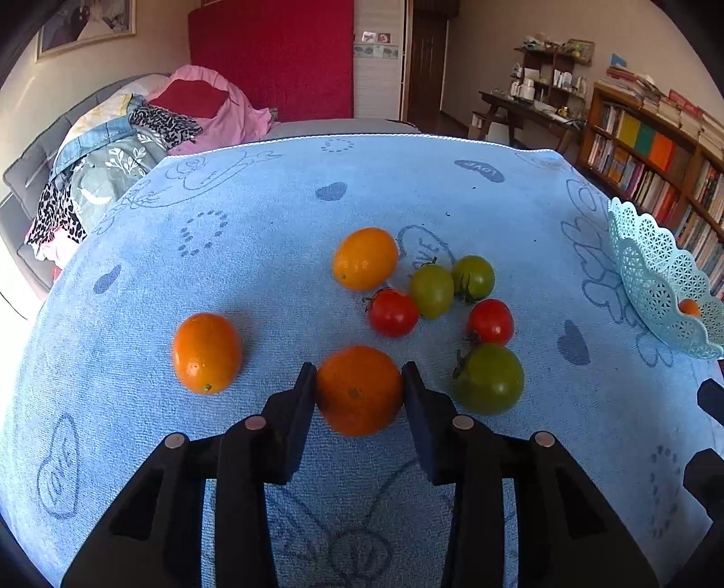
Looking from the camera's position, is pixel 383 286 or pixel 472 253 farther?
pixel 472 253

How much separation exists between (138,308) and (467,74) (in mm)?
4728

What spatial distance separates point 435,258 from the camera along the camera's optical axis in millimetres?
198

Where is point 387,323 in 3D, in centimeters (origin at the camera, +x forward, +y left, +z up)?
(14.6, -1.5, -1.3)

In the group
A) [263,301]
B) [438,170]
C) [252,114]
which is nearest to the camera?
[263,301]

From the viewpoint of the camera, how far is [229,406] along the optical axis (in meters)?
0.12

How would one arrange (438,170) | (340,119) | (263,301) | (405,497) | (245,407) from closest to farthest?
(405,497), (245,407), (263,301), (438,170), (340,119)

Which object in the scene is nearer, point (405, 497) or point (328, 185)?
point (405, 497)

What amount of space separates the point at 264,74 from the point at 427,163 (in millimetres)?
2900

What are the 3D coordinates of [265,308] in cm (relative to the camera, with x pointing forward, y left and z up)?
(16.5, 5.7, -0.6)

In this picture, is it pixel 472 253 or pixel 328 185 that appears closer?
pixel 472 253

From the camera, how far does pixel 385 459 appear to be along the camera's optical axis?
0.366 ft

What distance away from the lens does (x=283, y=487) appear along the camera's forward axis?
100mm

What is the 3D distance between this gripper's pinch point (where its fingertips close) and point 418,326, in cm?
5.0

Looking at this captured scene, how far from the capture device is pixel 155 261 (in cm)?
19.3

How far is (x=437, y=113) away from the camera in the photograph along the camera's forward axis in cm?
405.3

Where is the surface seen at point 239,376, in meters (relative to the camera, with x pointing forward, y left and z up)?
(0.134, 0.064, -0.041)

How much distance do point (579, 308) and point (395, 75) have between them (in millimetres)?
3399

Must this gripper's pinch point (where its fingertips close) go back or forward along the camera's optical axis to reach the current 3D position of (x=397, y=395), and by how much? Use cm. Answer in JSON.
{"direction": "back", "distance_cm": 2.2}

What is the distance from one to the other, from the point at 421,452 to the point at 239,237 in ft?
0.67

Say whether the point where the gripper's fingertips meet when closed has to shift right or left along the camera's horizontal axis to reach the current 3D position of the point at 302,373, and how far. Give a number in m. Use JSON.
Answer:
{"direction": "left", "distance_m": 0.023}

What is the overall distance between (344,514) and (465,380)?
8.2 cm

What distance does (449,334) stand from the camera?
157mm

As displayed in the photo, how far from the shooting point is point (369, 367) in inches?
4.27

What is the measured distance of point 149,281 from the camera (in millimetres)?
177

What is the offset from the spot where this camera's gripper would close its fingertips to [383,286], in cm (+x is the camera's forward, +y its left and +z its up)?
(5.1, -1.6, 4.3)

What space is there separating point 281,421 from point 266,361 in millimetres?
68
